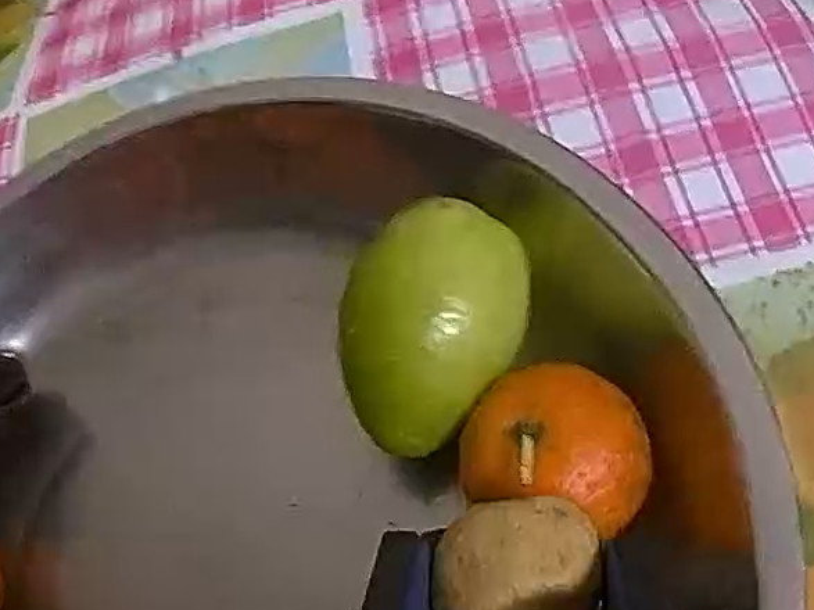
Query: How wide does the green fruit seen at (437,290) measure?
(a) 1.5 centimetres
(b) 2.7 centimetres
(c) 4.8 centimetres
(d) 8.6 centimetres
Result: (c) 4.8 centimetres
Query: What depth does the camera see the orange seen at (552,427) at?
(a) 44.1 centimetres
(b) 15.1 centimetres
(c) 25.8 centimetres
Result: (b) 15.1 centimetres
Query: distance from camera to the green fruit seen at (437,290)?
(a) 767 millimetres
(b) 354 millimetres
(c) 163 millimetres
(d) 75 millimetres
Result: (c) 163 millimetres
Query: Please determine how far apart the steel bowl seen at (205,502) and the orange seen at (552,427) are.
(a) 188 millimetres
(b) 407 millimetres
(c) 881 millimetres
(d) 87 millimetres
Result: (d) 87 millimetres
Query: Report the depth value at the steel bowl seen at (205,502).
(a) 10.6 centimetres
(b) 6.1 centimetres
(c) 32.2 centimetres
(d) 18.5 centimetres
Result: (d) 18.5 centimetres
